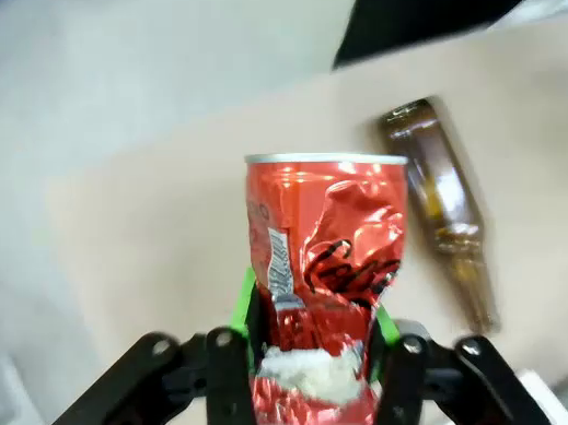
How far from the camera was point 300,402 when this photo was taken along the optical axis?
12.2cm

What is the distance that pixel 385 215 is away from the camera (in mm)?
115

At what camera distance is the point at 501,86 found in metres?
0.32

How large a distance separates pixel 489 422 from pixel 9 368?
1.61 metres

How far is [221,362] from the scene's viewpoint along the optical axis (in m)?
0.10

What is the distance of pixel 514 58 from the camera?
32.1 cm

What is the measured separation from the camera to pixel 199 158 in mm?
315

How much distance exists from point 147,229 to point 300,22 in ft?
3.78

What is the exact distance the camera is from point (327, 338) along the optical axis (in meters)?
0.12

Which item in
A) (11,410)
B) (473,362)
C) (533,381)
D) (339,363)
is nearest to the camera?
(473,362)

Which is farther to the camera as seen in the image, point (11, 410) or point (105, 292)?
point (11, 410)

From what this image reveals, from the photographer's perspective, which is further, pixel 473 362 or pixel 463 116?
pixel 463 116

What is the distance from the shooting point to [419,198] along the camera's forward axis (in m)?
0.28

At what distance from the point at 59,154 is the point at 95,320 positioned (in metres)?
1.11

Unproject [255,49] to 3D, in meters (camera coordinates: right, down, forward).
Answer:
(-0.093, -0.537, 1.233)

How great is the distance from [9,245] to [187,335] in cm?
124.3

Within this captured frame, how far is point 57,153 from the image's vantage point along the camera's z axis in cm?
120.2

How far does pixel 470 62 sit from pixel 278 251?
0.30 metres

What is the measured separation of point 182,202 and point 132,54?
1145 millimetres

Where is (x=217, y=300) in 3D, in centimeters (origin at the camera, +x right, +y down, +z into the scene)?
(-5.4, 7.2, 31.4)

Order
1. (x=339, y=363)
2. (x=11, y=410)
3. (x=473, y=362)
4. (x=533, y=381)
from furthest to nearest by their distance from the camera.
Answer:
(x=11, y=410), (x=533, y=381), (x=339, y=363), (x=473, y=362)

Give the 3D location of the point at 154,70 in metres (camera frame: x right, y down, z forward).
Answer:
(-0.433, -0.475, 1.224)

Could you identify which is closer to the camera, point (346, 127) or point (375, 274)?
point (375, 274)
